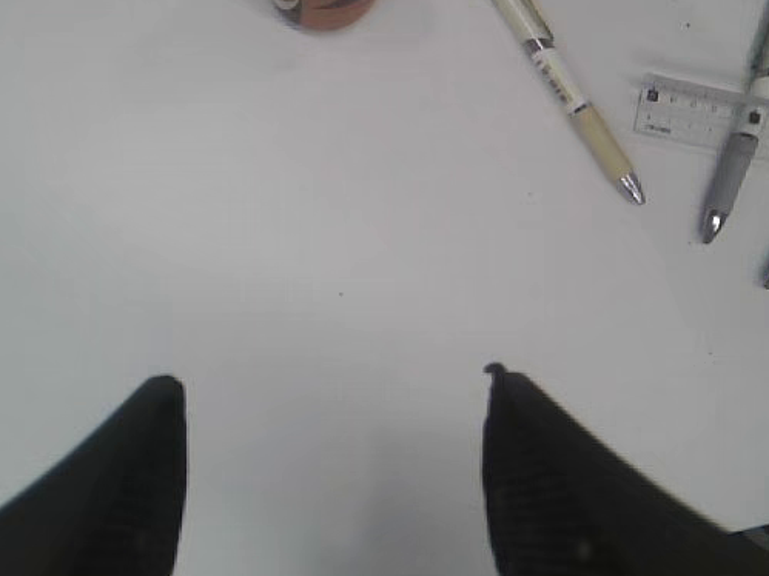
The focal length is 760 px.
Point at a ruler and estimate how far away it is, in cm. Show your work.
Position in the image: (681, 111)
Opposite edges: (724, 143), (735, 92)
Size in the image = sqrt((735 - 724)**2 + (143 - 92)**2) = 52 px
Physical size ~ 2.6 cm
Depth = focal length * physical size / size in the image = 760 * 2.6 / 52 = 38.0 cm
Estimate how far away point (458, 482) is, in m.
0.359
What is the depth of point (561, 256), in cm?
36.9
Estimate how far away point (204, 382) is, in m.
0.358
